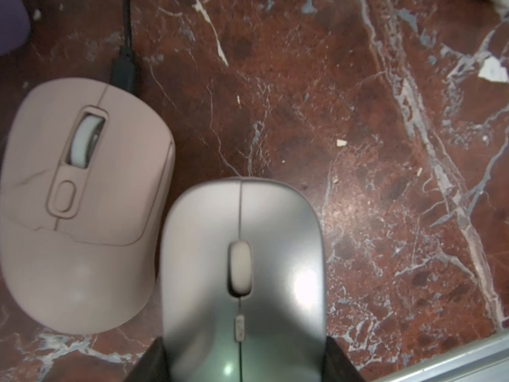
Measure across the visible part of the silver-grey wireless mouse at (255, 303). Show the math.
Actual size ≈ 5.4 cm
Endpoints: (162, 305), (325, 303)
Size in pixels = √((325 − 162)² + (305 − 303)²) = 163 px
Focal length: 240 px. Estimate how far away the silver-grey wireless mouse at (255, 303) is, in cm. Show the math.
Depth = focal length × actual size ÷ size in pixels = 240 × 5.4 ÷ 163 = 8.0 cm
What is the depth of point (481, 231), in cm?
13.7
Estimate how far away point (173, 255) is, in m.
0.078
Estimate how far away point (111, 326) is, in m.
0.112
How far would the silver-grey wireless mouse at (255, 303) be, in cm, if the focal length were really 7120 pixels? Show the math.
Depth = focal length × actual size ÷ size in pixels = 7120 × 5.4 ÷ 163 = 235.9 cm
